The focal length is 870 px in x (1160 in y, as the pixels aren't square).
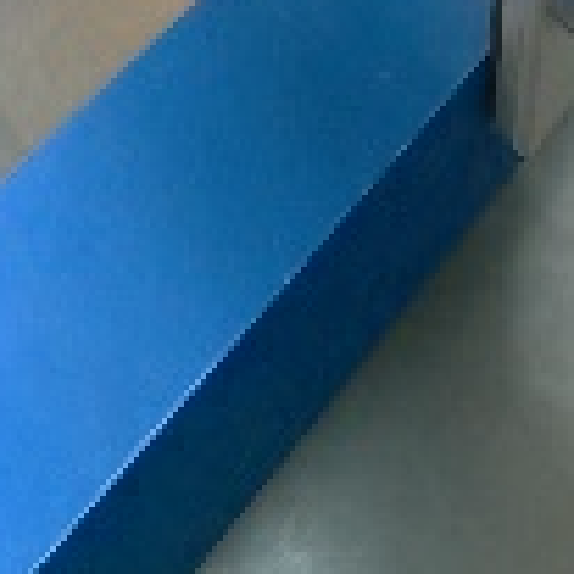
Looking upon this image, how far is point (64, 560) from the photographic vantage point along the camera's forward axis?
0.400 ft

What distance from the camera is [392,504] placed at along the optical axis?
0.14 m

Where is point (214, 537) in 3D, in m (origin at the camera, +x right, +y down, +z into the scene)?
(-0.011, 0.029, 0.138)

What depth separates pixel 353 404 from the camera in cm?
14.7

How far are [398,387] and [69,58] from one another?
8.3 cm

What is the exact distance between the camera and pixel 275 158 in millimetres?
136

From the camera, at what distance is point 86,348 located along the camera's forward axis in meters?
0.13

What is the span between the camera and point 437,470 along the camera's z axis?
14.2 cm

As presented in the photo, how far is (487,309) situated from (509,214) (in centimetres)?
1.6

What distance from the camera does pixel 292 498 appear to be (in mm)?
142

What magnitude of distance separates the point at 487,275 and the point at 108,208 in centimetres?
6.5

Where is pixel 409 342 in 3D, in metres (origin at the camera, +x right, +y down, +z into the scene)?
(0.021, 0.007, 0.150)

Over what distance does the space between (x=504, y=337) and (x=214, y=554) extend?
2.16 inches

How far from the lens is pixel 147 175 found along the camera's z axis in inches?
5.44

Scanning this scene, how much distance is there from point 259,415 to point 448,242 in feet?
0.13

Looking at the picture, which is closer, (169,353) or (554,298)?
(169,353)

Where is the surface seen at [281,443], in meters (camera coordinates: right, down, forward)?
(-0.001, 0.019, 0.143)

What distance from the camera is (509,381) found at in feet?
0.48

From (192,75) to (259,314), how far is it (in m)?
0.04
